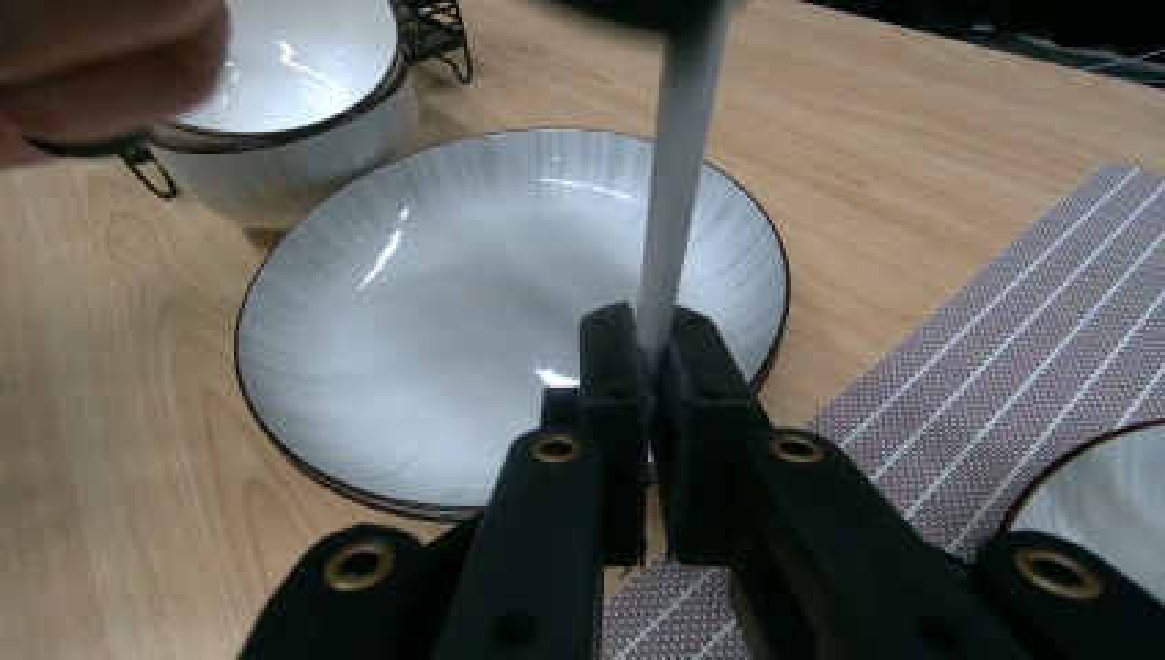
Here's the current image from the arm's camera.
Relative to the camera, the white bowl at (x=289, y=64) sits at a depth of 24.5 centimetres.
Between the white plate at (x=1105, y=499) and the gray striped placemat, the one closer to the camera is the white plate.
